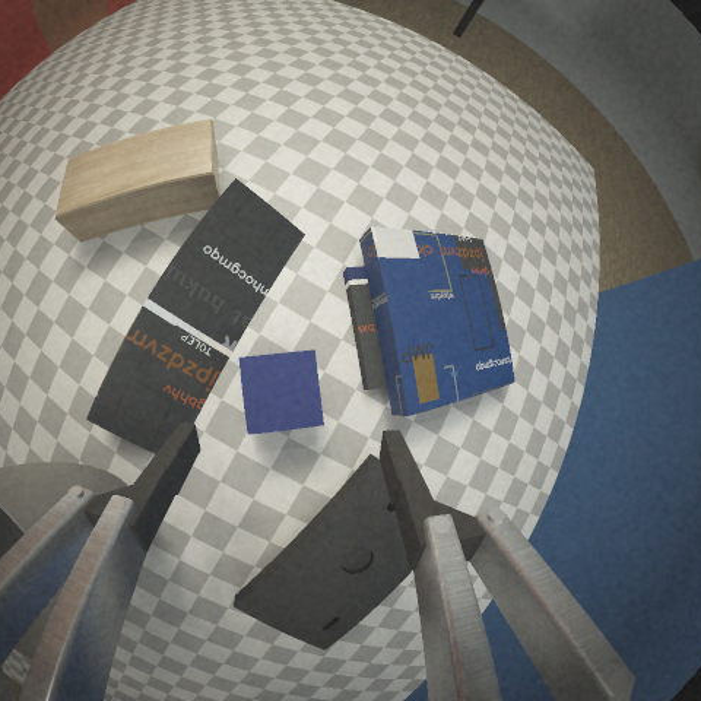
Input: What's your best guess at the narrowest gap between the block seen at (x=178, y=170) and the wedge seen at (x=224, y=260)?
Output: Around 0.6cm
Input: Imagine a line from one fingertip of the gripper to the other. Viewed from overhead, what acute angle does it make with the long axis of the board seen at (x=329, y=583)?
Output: Around 50°
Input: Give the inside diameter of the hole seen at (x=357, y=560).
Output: Around 2.0cm
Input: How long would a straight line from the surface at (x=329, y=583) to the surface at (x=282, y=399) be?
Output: Around 11.6cm
